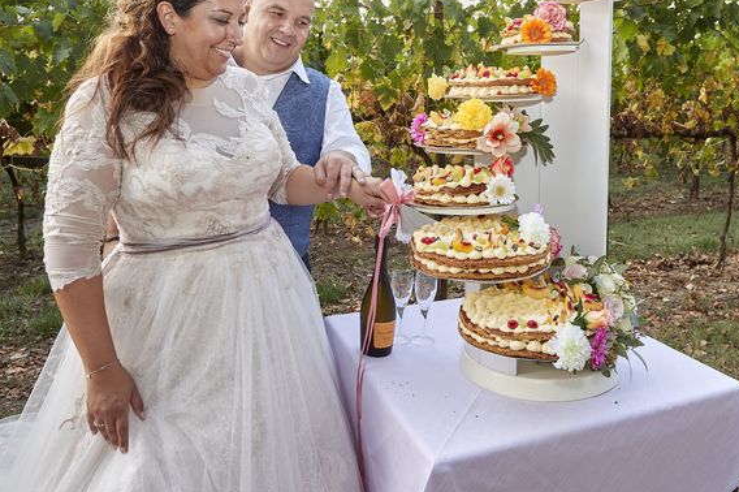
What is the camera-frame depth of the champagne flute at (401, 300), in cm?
226.6
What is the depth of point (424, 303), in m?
2.324
